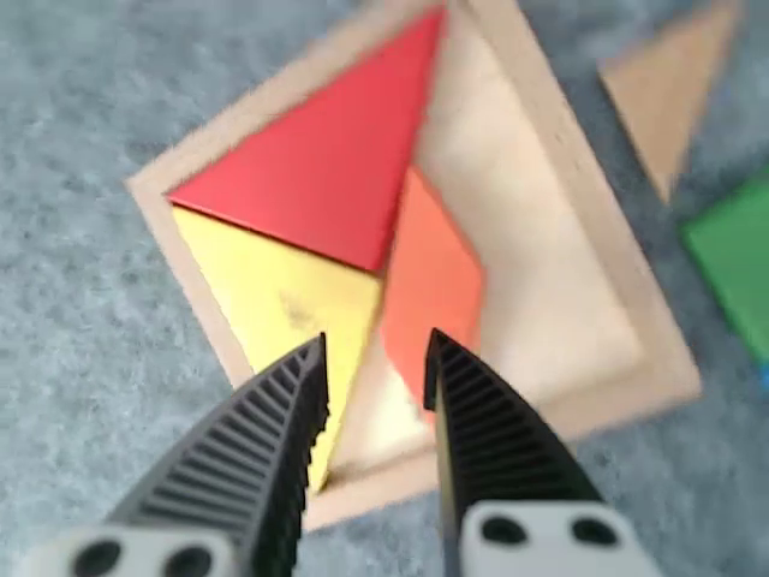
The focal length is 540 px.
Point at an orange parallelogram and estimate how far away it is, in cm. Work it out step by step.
Location: (434, 281)
Opposite edges: (415, 400), (447, 213)
Size in the image = sqrt((447 - 415)**2 + (400 - 213)**2) = 190 px
Real size ~ 5.3 cm
Depth = focal length * real size / size in the image = 540 * 5.3 / 190 = 15.1 cm
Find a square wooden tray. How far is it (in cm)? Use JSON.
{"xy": [600, 228], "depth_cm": 13.8}
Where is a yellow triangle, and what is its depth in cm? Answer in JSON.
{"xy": [281, 302], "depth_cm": 16.0}
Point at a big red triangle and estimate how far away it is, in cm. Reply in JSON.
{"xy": [323, 179], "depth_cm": 15.1}
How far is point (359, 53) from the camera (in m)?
0.14
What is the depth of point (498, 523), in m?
0.07
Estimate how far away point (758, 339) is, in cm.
12.9
